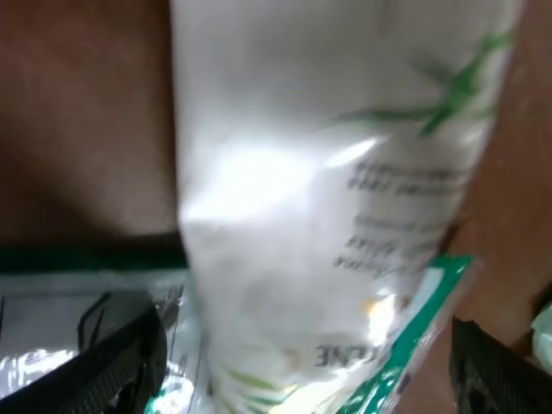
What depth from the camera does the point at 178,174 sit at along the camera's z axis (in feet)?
0.297

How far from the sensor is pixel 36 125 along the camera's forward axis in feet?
0.242

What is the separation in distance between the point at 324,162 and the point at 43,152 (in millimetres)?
59

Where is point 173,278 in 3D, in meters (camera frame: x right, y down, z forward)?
(-0.028, 0.020, 0.105)

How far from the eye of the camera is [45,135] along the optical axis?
75mm

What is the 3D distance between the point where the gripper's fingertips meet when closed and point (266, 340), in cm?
1.4

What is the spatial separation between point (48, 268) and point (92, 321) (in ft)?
0.062

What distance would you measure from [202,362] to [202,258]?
42mm

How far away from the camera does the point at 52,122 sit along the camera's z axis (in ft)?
0.245

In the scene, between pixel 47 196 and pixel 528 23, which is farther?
pixel 528 23

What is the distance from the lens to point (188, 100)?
81 millimetres

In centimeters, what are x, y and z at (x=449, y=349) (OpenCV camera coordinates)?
(11.0, 9.0, 23.0)

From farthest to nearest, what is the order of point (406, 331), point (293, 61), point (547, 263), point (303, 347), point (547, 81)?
point (547, 263) > point (406, 331) > point (547, 81) > point (303, 347) > point (293, 61)

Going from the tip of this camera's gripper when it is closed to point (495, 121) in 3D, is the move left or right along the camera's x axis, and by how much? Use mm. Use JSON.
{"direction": "right", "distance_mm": 80}

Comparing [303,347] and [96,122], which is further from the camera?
[303,347]

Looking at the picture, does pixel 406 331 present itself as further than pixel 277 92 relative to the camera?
Yes

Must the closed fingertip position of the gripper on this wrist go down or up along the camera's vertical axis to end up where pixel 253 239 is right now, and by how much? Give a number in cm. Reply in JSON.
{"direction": "up", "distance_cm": 2.6}

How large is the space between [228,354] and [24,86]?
82 millimetres

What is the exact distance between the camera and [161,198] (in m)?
0.093

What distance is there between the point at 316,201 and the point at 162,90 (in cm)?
4.3

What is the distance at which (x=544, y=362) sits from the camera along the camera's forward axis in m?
0.305

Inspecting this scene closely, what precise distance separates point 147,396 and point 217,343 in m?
0.022

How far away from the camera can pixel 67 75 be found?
7.2 cm

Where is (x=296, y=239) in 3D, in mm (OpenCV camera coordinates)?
(5, 8, 94)

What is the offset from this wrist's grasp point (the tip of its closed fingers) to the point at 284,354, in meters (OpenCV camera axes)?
(-0.003, 0.008, 0.012)

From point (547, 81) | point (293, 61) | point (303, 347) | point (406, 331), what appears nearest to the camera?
point (293, 61)

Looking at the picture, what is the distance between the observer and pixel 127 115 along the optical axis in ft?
0.263
